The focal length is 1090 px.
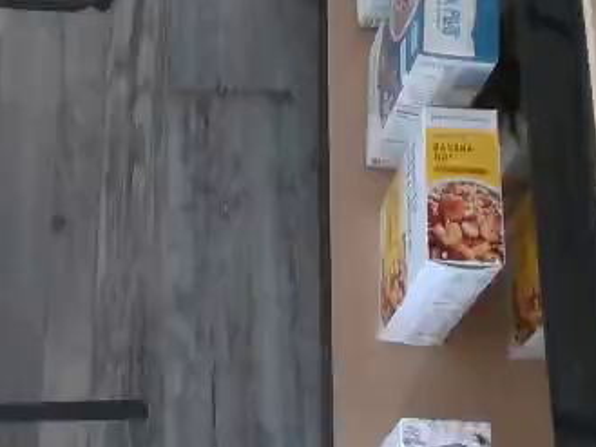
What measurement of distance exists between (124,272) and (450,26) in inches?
15.40

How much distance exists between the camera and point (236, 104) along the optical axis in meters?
1.192

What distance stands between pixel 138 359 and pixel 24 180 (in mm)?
230

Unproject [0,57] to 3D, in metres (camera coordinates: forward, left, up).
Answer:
(1.183, 0.322, 0.180)

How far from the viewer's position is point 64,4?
4.129 feet

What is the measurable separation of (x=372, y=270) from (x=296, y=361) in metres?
0.116

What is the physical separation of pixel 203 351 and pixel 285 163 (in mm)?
230

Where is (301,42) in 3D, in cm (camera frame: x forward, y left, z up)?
(125.0, -0.3, 20.2)

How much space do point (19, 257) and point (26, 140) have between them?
0.132 m

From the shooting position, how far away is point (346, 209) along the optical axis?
109.8 centimetres

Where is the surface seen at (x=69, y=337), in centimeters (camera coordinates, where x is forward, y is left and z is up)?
(105.7, 22.4, -11.2)

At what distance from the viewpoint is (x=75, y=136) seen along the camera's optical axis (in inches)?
45.20

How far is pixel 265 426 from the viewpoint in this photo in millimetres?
1035

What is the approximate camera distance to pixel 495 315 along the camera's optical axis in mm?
1063

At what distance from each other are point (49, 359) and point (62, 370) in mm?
16

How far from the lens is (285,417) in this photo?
1.040m

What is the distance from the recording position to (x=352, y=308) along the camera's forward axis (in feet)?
3.462

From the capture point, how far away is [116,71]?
1194mm
